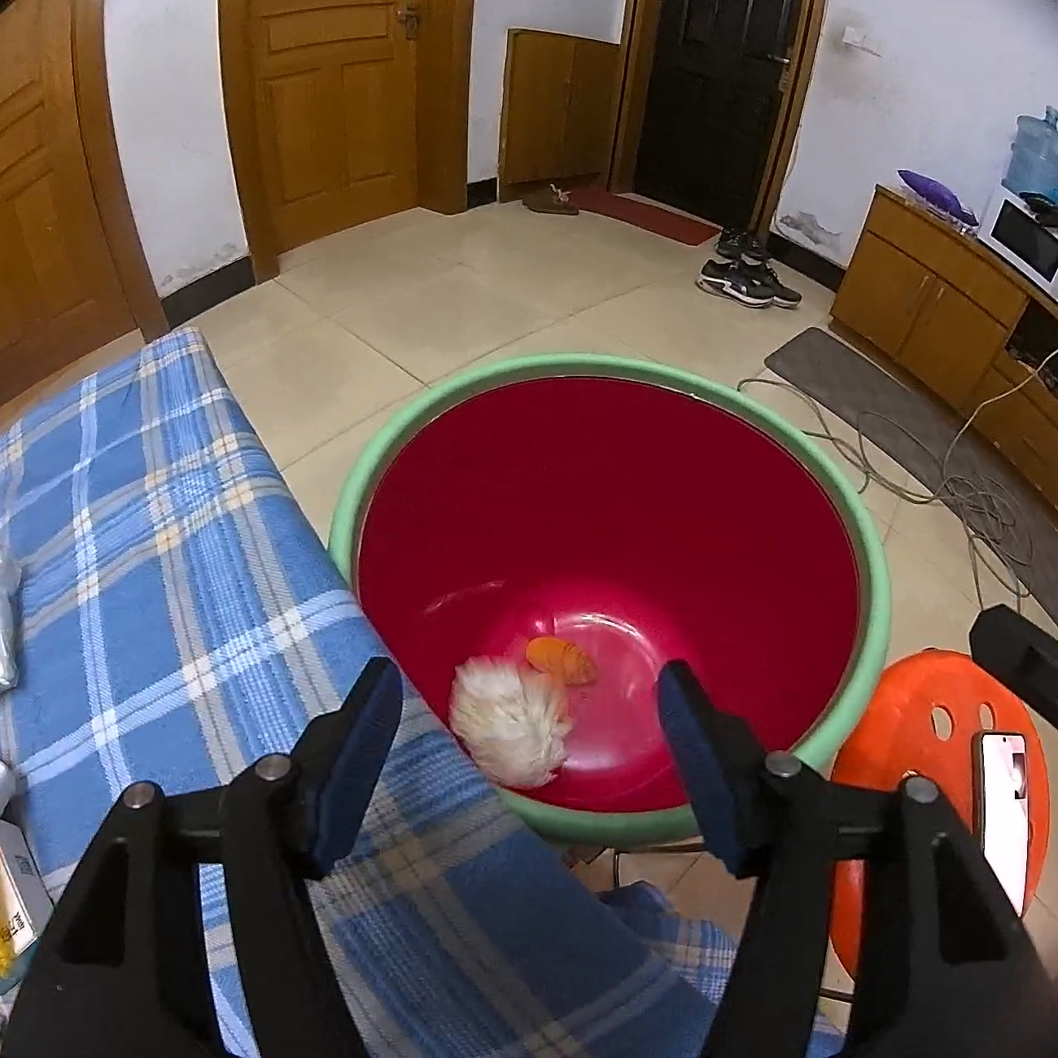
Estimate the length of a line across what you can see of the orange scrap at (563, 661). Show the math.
Actual size ≈ 6.4 cm
Edge pixels: (527, 641), (594, 678)
Size in the image = √((594 − 527)² + (678 − 641)²) = 77 px
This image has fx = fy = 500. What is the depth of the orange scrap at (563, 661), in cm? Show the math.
Depth = focal length × actual size / size in the image = 500 × 6.4 / 77 = 41.6 cm
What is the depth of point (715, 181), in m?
1.886
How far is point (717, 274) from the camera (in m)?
1.445
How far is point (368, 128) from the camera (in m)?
1.420
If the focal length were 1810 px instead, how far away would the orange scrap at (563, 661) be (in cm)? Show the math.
Depth = focal length × actual size / size in the image = 1810 × 6.4 / 77 = 150.4 cm
